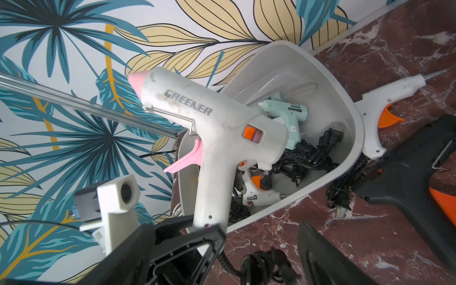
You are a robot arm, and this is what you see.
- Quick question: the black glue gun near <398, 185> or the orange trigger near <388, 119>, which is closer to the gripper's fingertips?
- the black glue gun
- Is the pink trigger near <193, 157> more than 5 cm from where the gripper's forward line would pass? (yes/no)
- no
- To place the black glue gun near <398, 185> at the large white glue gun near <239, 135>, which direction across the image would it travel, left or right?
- left
